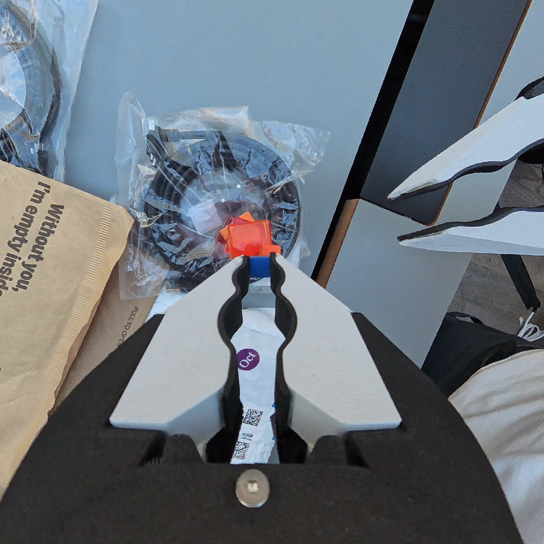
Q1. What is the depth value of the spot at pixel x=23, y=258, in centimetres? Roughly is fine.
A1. 22

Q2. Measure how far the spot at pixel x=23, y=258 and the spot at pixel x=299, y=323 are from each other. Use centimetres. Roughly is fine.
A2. 24

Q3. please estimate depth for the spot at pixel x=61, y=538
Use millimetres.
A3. 42

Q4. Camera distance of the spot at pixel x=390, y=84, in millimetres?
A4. 314

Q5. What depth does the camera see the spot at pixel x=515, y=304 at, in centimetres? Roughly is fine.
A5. 147

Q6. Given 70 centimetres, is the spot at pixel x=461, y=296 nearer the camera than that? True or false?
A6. False

